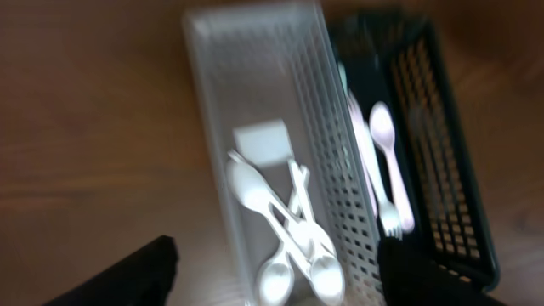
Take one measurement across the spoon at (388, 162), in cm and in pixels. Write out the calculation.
True span ≈ 16.4 cm
Edge pixels: (376, 103), (404, 232)
Span in the image = √((404 - 376)² + (232 - 103)²) = 132 px
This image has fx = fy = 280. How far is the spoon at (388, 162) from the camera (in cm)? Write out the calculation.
Depth = focal length × true span / span in the image = 280 × 16.4 / 132 = 34.8 cm
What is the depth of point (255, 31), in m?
0.274
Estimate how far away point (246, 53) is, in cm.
31.1
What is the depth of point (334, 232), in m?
0.325
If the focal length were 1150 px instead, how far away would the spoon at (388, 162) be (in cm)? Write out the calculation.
Depth = focal length × true span / span in the image = 1150 × 16.4 / 132 = 142.9 cm
